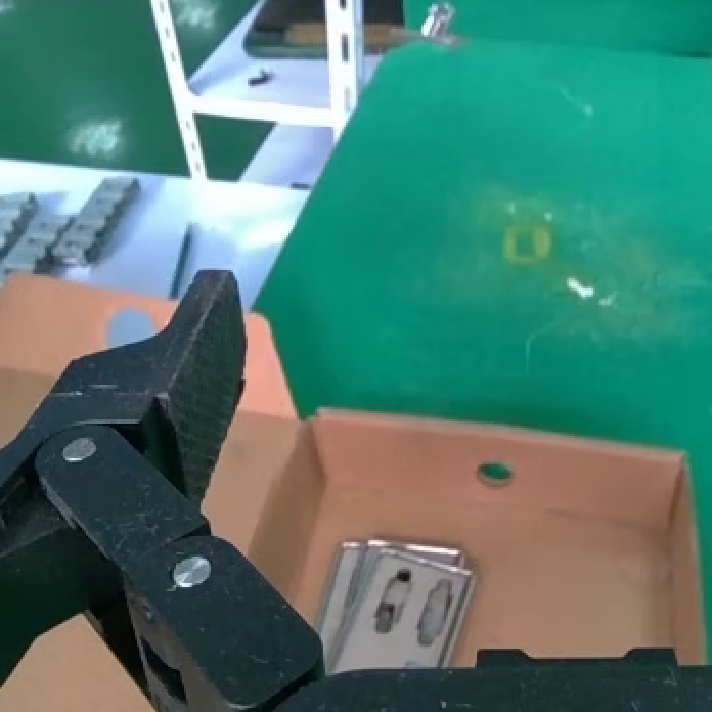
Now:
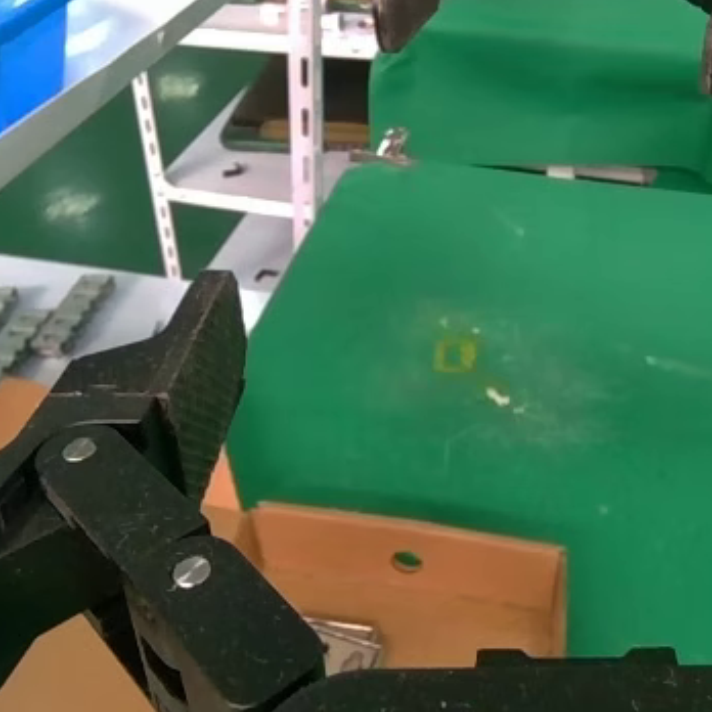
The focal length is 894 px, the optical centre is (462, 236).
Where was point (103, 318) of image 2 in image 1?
[129, 224]
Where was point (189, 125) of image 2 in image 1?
[208, 41]
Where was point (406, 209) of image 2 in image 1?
[458, 89]
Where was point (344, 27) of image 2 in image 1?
out of view
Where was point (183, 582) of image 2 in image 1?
on the gripper
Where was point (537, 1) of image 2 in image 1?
out of view
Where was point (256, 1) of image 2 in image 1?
out of view
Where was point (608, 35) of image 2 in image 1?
out of view
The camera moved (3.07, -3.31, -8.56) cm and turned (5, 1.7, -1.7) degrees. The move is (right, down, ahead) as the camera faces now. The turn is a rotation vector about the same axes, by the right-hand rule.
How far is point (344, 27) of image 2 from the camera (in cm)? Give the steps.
Match in image 1: out of view, so can't triangulate
Depth by eye ≈ 144.0 cm
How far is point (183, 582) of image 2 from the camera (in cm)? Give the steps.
Match in image 1: it moves with the camera, so can't triangulate
Depth by eye ≈ 8.3 cm
